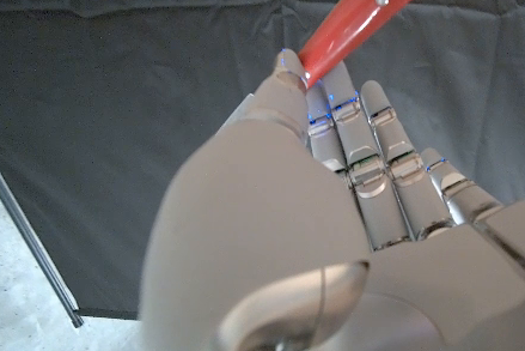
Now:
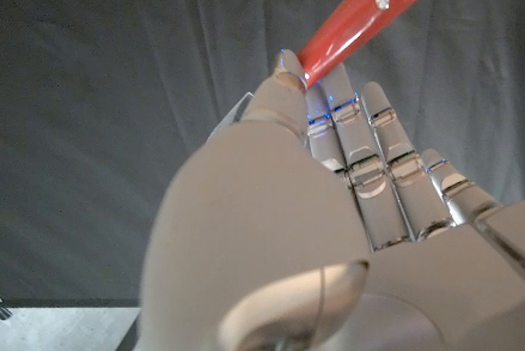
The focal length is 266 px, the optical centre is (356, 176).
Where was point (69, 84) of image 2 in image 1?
[170, 115]
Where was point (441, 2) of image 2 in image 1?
[506, 39]
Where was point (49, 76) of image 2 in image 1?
[156, 108]
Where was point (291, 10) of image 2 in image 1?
[364, 50]
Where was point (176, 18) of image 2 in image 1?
[265, 59]
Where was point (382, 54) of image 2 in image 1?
[446, 88]
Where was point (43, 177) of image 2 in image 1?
[134, 196]
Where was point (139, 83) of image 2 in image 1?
[226, 114]
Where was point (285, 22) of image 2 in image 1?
[358, 60]
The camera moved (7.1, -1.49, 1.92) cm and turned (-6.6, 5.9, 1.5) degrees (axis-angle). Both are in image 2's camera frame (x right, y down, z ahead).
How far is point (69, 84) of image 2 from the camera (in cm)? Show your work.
In image 1: (170, 115)
Lens distortion: small, but non-square pixels can throw off triangulation
Estimated depth ≈ 49.3 cm
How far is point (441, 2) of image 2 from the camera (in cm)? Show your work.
In image 1: (506, 39)
Lens distortion: small, but non-square pixels can throw off triangulation
Estimated depth ≈ 47.6 cm
